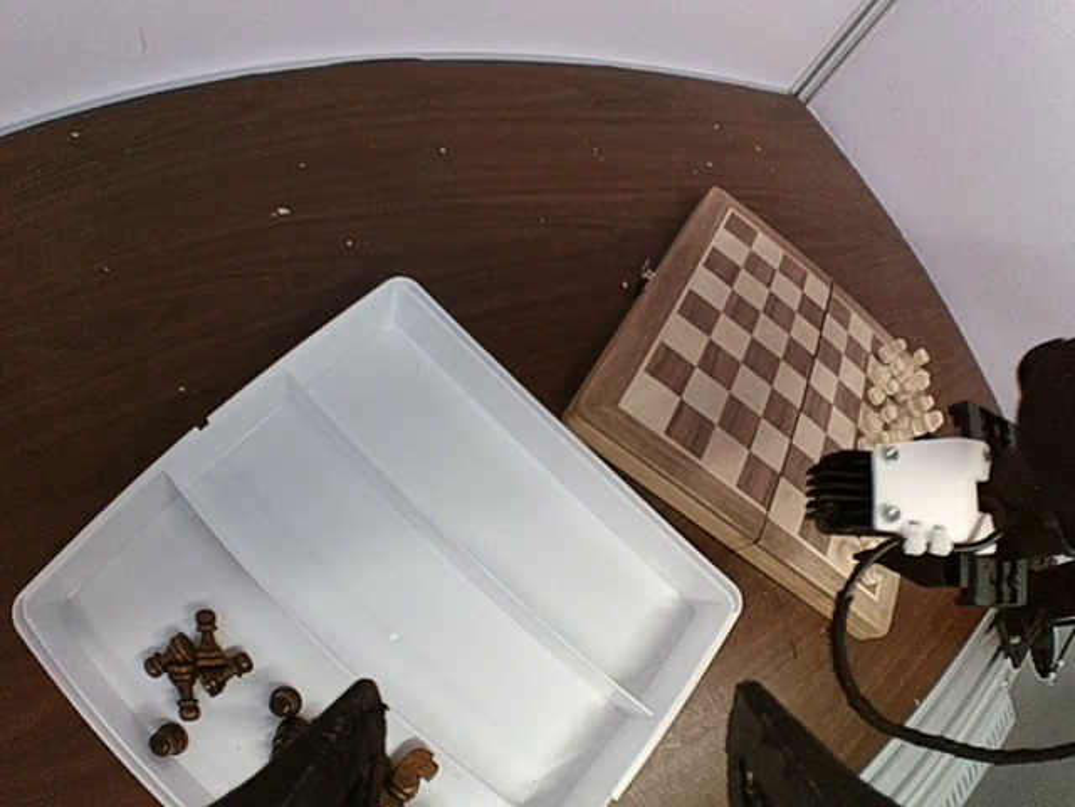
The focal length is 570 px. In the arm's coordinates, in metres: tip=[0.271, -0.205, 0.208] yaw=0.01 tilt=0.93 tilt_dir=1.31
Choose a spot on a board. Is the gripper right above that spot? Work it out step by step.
Board: pixel (729, 379)
Going straight down, the gripper lands at: (425, 688)
Error right in the picture: about 0.187 m
Error up in the picture: about 0.201 m
Picture right, in the arm's axes = (cos(yaw), sin(yaw)) = (cos(0.01), sin(0.01)) = (1.000, 0.010)
Picture up, in the arm's axes = (-sin(yaw), cos(yaw)) = (-0.010, 1.000)
Move = error right * picture right + error up * picture up = 0.187 * (1.000, 0.010) + 0.201 * (-0.010, 1.000) = (0.185, 0.203) m
New position = tip + move = (0.271, -0.205) + (0.185, 0.203) = (0.456, -0.002) m
Length of the move = sqrt(0.185^2 + 0.203^2) = 0.275 m
Lined up (within 0.02 m)? 0.275 >= 0.02, so no
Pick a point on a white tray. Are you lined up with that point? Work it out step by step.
White tray: pixel (382, 516)
Going straight down, the gripper lands at: (425, 688)
Error right in the picture: about -0.029 m
Error up in the picture: about 0.087 m
Picture right, in the arm's axes = (cos(yaw), sin(yaw)) = (cos(0.01), sin(0.01)) = (1.000, 0.010)
Picture up, in the arm's axes = (-sin(yaw), cos(yaw)) = (-0.010, 1.000)
Move = error right * picture right + error up * picture up = -0.029 * (1.000, 0.010) + 0.087 * (-0.010, 1.000) = (-0.030, 0.087) m
New position = tip + move = (0.271, -0.205) + (-0.030, 0.087) = (0.241, -0.118) m
Length of the move = sqrt((-0.030)^2 + 0.087^2) = 0.092 m
Lined up (within 0.02 m)? 0.092 >= 0.02, so no
